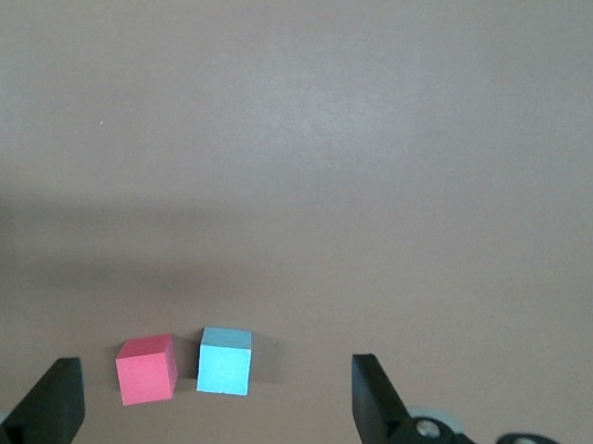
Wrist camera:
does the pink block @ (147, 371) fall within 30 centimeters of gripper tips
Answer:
Nope.
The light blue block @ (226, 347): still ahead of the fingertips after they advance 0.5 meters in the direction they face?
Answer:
Nope.
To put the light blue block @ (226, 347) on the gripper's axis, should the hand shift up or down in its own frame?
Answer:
Down.
